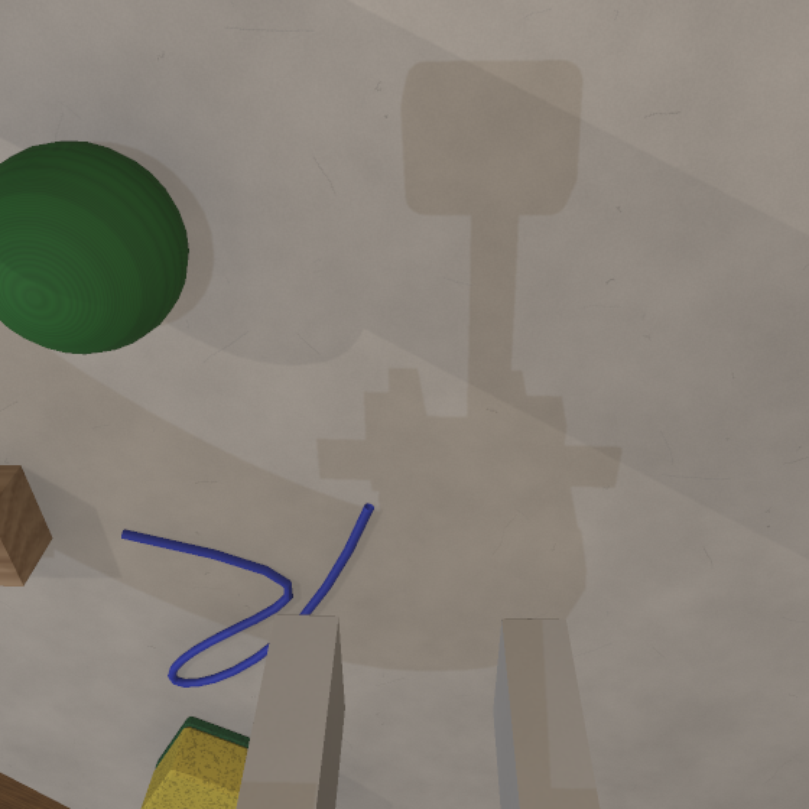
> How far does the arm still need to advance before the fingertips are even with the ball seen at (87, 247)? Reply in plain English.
I'd say 123 mm.
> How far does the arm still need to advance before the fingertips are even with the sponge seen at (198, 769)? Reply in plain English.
I'd say 161 mm.
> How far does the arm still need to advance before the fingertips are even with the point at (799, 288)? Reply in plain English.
I'd say 172 mm.
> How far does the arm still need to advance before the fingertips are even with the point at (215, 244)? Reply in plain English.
I'd say 183 mm.
